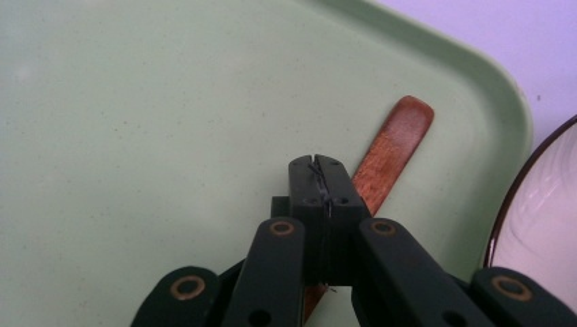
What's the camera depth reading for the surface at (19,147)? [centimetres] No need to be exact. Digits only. 13
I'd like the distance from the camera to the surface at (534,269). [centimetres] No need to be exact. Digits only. 10
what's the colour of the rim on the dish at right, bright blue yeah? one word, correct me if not Brown
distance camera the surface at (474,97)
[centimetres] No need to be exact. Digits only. 13
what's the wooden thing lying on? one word Tray
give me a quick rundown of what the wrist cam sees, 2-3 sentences A black gripper reaches in from the bottom with its fingers over a long reddish wooden piece that looks like a utensil handle. The wooden piece lies on a pale green area with a raised edge and rounded corner. Part of a round, light-coloured dish shows at the right edge.
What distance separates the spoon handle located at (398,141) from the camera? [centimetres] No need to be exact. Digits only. 12
